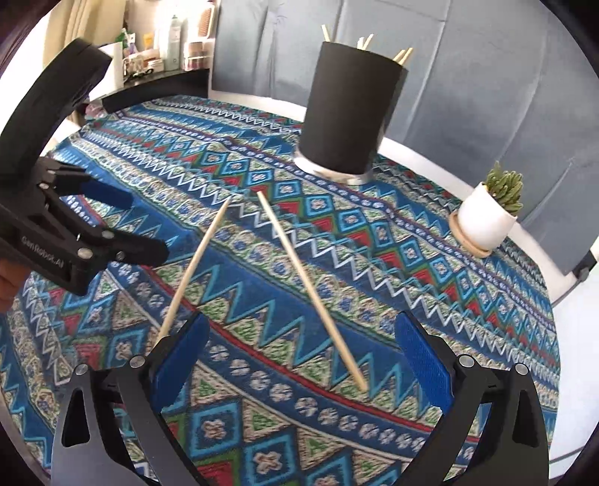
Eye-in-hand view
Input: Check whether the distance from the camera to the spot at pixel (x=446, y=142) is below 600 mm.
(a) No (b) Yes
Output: b
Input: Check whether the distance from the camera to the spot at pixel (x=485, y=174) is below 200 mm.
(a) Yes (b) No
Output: b
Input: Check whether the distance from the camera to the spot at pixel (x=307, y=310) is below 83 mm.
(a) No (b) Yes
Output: a
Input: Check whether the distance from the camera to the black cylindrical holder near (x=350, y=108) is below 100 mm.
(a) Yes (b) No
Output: b
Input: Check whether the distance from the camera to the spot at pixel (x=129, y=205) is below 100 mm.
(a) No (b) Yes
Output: a
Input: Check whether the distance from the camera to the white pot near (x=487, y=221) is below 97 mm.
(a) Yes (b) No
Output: b
